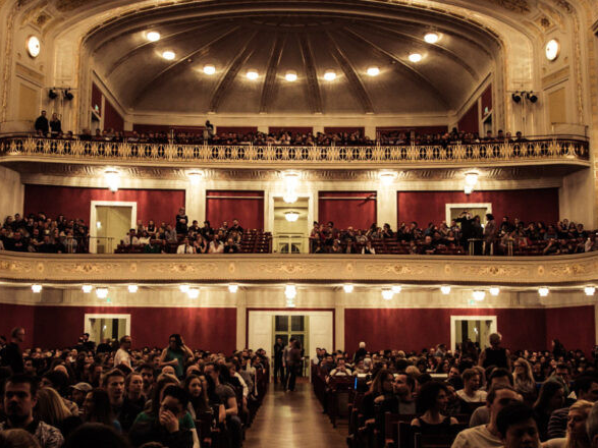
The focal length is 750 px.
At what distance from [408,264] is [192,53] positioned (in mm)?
14805

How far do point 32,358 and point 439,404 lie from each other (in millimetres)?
9054

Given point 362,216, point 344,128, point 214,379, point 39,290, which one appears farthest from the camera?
point 344,128

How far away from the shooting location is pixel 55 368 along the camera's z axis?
337 inches

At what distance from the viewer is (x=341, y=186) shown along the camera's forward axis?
29.6 meters

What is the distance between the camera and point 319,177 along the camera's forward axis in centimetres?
2959

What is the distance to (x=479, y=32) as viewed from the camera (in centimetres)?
2923

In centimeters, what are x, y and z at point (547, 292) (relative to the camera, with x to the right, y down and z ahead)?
(804, 222, 2430)

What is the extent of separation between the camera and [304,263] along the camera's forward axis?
23612 mm

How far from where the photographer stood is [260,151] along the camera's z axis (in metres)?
28.0

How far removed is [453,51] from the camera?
103 feet

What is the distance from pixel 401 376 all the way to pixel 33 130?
20931 millimetres

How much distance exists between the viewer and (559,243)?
79.6ft

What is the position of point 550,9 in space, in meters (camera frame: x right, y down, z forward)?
(9.27, -7.90, 27.67)

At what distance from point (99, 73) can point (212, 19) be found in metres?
5.19

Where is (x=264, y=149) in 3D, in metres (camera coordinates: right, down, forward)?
(-1.30, -2.80, 28.00)

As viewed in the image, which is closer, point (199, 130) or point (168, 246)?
point (168, 246)

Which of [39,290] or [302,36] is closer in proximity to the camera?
[39,290]

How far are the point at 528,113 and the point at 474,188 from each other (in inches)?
136

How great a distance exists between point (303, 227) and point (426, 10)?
31.9ft

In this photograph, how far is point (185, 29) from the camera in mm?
30486

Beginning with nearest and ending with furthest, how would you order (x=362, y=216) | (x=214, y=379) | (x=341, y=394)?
(x=214, y=379) → (x=341, y=394) → (x=362, y=216)

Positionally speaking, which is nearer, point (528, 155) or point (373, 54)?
point (528, 155)
